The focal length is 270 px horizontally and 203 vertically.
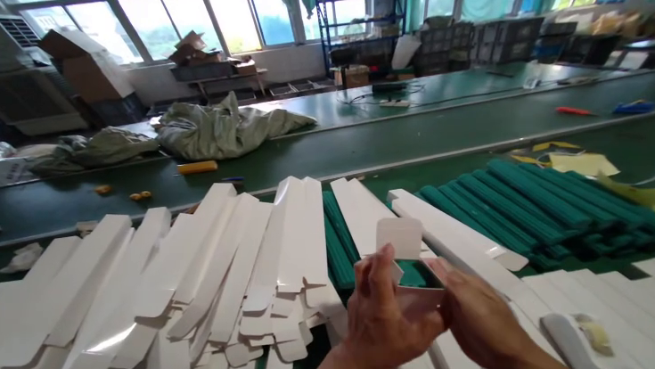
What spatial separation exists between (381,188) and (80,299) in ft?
2.657

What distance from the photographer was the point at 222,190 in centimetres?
63.6

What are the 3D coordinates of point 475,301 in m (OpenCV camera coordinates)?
(0.119, 0.125, 0.209)

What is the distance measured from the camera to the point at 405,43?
21.732 feet

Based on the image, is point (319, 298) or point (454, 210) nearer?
point (319, 298)

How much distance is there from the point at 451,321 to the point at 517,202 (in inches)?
21.87

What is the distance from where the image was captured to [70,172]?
143.6 centimetres

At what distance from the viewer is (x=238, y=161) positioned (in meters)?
1.374

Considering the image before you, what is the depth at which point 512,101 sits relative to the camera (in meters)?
1.788

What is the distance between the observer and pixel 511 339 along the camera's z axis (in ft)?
0.631

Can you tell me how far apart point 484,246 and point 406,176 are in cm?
50.8

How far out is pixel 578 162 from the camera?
1.014 metres

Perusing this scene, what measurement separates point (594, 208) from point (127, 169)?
1.858m

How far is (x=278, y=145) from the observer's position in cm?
150.3

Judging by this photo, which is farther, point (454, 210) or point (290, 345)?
point (454, 210)

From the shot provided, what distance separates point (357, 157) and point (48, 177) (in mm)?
1696

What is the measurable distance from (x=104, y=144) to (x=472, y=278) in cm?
177.1

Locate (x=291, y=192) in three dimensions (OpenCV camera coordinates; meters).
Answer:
(-0.083, 0.026, 0.621)

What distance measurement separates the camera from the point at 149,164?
1.495 m

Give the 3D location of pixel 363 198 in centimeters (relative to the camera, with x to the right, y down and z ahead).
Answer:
(9.1, 5.1, 70.1)
